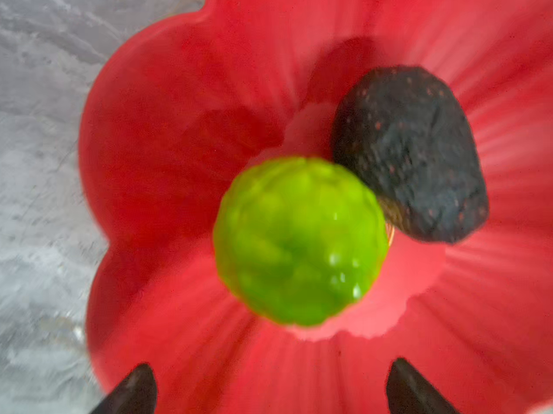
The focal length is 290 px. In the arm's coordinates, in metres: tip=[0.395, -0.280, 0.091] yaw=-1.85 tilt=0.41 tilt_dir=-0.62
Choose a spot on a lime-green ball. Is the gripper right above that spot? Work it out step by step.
Lime-green ball: pixel (300, 242)
Where the gripper would land: (249, 293)
Gap right in the picture: about 0.011 m
Gap up in the picture: about 0.041 m
Picture right, in the arm's axes = (cos(yaw), sin(yaw)) = (cos(-1.85), sin(-1.85)) = (-0.276, -0.961)
Picture up, in the arm's axes = (-sin(yaw), cos(yaw)) = (0.961, -0.276)
Move = gap right * picture right + gap up * picture up = 0.011 * (-0.276, -0.961) + 0.041 * (0.961, -0.276) = (0.036, -0.022) m
Target = tip + move = (0.395, -0.280) + (0.036, -0.022) = (0.431, -0.302) m
Distance to move = sqrt(0.036^2 + (-0.022)^2) = 0.042 m
Lined up (within 0.02 m)? 0.042 >= 0.02, so no
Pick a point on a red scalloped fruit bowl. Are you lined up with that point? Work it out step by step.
Red scalloped fruit bowl: pixel (222, 89)
Where the gripper would land: (249, 293)
Gap right in the picture: about -0.013 m
Gap up in the picture: about 0.098 m
Picture right, in the arm's axes = (cos(yaw), sin(yaw)) = (cos(-1.85), sin(-1.85)) = (-0.276, -0.961)
Picture up, in the arm's axes = (-sin(yaw), cos(yaw)) = (0.961, -0.276)
Move = gap right * picture right + gap up * picture up = -0.013 * (-0.276, -0.961) + 0.098 * (0.961, -0.276) = (0.098, -0.015) m
Target = tip + move = (0.395, -0.280) + (0.098, -0.015) = (0.493, -0.295) m
Distance to move = sqrt(0.098^2 + (-0.015)^2) = 0.099 m
Lined up (within 0.02 m)? 0.099 >= 0.02, so no
